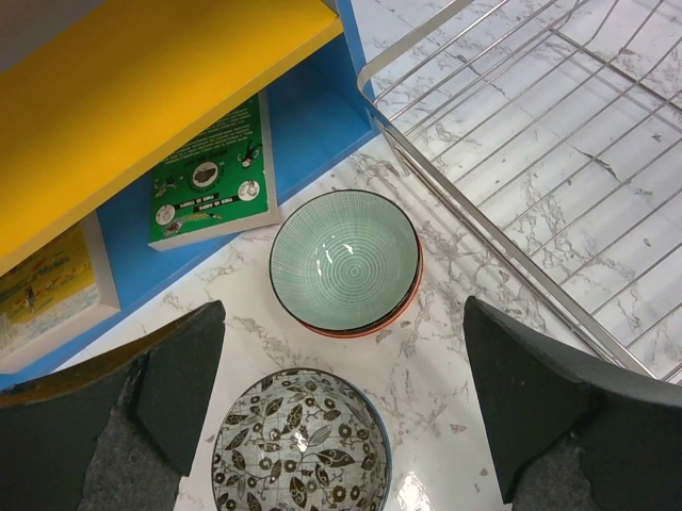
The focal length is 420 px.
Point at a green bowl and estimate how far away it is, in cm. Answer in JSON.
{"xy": [344, 254], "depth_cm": 35.5}
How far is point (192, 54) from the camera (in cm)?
32.5
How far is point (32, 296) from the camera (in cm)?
41.3
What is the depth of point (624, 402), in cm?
6.2
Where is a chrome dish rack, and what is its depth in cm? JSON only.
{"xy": [531, 112], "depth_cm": 39.8}
